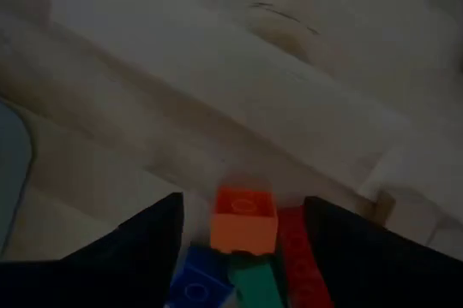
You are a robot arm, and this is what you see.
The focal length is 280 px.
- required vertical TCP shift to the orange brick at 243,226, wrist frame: Down by 22 millimetres.
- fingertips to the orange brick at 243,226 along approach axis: 17 millimetres.
